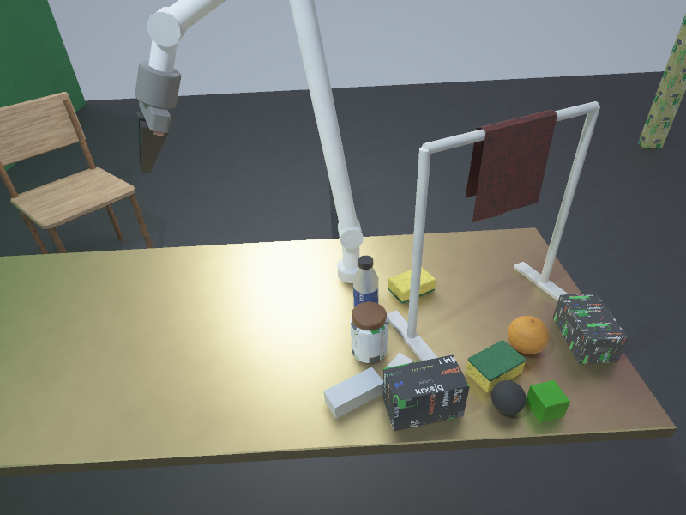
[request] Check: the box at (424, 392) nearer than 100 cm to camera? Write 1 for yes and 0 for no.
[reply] 1
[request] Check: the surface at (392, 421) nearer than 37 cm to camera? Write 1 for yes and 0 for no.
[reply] 0
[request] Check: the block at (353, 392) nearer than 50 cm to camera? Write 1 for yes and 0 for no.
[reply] 0
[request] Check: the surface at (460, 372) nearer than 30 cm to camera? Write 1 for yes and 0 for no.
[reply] 0
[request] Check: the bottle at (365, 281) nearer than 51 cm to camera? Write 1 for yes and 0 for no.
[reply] 0
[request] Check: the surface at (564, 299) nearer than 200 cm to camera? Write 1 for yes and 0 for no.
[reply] 1
